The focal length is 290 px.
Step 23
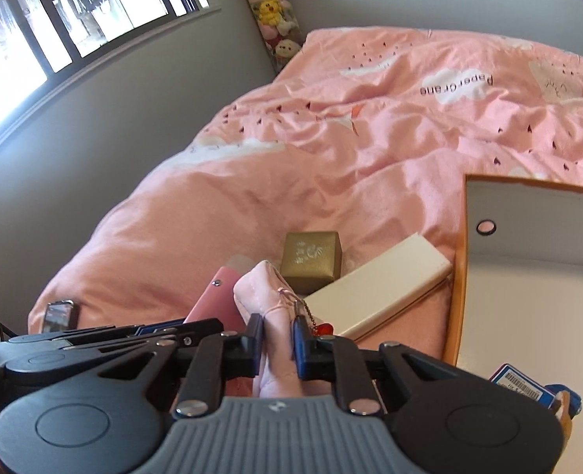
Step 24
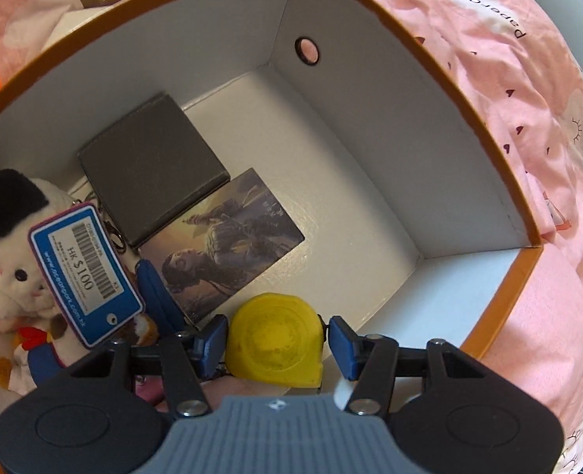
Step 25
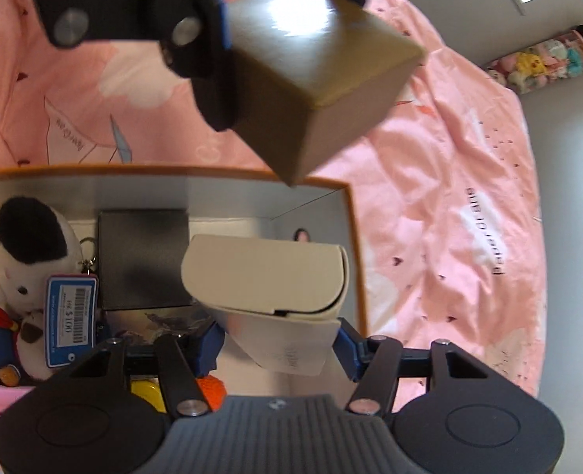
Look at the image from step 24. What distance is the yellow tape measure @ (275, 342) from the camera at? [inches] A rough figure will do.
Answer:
About 5 inches.
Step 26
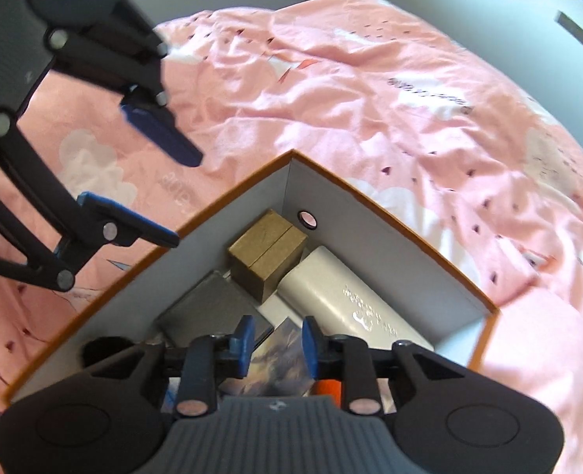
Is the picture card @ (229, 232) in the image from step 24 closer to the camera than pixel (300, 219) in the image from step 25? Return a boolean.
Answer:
True
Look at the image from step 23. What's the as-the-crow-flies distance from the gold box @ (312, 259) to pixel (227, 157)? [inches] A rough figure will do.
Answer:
About 7 inches.
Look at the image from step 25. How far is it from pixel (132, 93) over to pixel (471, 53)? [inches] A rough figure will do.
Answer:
About 69 inches.
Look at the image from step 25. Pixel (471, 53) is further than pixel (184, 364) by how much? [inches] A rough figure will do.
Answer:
About 43 inches.
